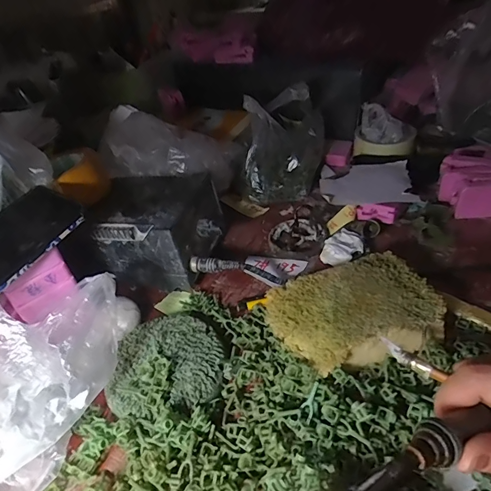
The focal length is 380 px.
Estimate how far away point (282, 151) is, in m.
0.470
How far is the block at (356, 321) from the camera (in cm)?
34.0
